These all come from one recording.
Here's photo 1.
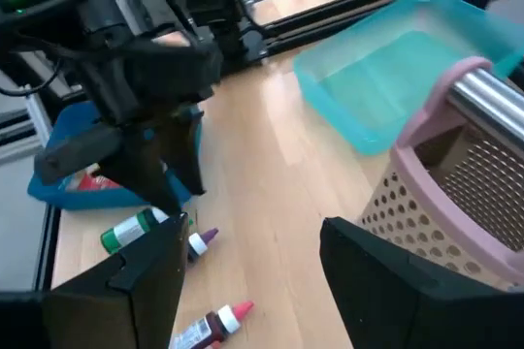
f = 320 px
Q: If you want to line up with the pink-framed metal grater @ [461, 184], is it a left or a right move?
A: right
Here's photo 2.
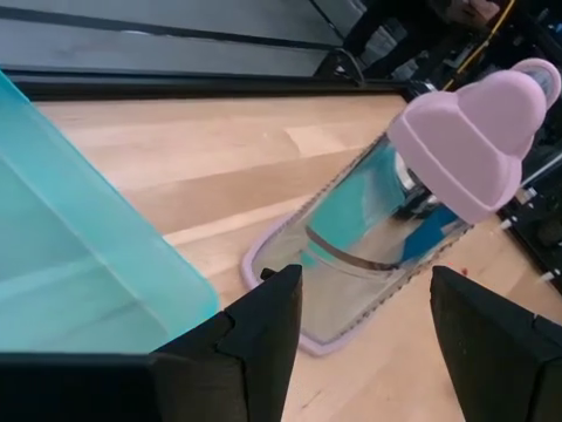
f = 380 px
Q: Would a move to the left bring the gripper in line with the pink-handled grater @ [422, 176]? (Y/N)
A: N.
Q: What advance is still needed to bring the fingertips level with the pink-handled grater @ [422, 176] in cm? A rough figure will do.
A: 11
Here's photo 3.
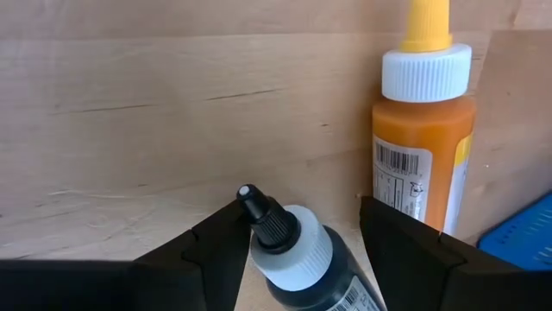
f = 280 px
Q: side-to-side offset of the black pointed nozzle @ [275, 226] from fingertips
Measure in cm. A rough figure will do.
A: left by 1
